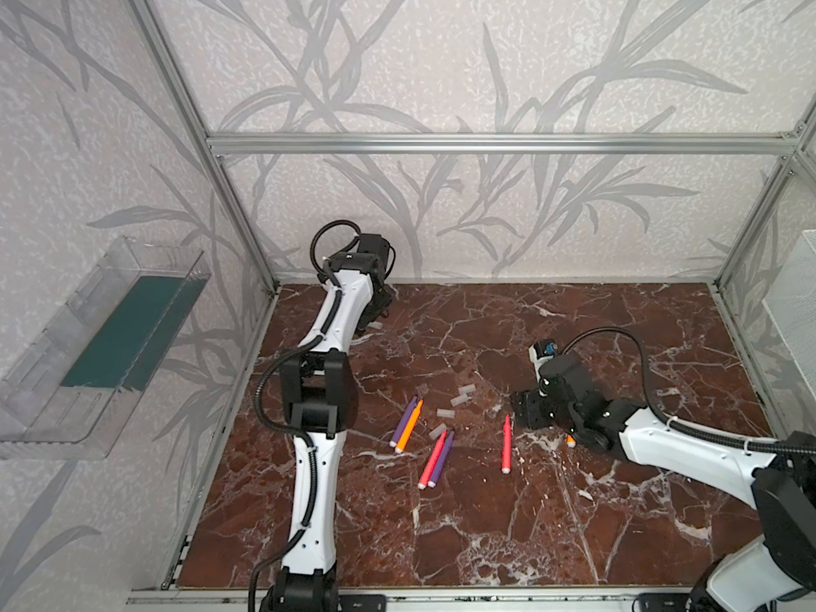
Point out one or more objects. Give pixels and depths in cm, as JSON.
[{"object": "aluminium frame crossbar", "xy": [770, 145], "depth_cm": 96.9}]
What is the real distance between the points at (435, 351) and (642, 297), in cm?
54.4
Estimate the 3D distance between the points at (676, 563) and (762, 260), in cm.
72.9
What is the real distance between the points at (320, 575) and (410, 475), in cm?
27.1
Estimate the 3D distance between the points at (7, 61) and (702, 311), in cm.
131.7
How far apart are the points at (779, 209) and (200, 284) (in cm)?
118.1
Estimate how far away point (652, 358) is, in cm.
108.5
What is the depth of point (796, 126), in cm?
95.4
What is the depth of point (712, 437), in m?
0.537
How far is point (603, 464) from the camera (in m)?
0.924
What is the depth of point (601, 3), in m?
0.802
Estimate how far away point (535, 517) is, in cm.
86.2
